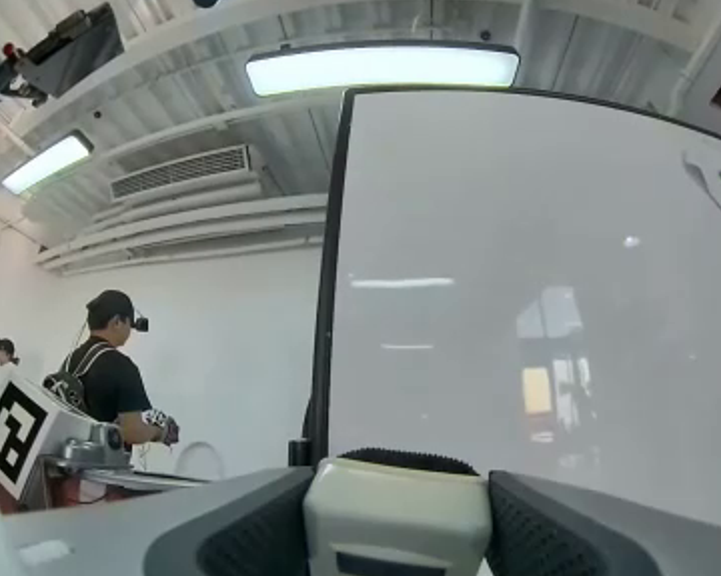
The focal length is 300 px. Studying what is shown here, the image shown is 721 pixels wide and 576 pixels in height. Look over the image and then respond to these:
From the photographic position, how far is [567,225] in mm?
346

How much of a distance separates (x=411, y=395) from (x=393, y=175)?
29.6 centimetres

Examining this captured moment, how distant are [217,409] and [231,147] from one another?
1869 millimetres

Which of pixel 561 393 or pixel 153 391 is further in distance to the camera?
pixel 153 391

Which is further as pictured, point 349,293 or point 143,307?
point 143,307

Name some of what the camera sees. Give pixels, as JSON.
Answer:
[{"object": "person", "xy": [123, 389]}]

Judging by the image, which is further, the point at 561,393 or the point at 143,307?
the point at 143,307

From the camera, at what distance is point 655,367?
252 millimetres

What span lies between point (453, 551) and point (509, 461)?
0.804 feet

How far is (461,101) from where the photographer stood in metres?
0.473

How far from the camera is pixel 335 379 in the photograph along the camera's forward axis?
0.312 meters

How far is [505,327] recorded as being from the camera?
0.307 metres

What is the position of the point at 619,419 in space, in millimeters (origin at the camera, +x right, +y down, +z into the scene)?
(284, 139, 241)

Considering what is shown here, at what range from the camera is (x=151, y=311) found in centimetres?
260.2

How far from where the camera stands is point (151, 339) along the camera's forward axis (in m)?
2.467

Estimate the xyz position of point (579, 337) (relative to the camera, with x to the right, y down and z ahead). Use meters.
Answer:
(0.248, 0.051, 0.286)

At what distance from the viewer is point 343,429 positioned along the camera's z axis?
0.949ft

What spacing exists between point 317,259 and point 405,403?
232.7cm
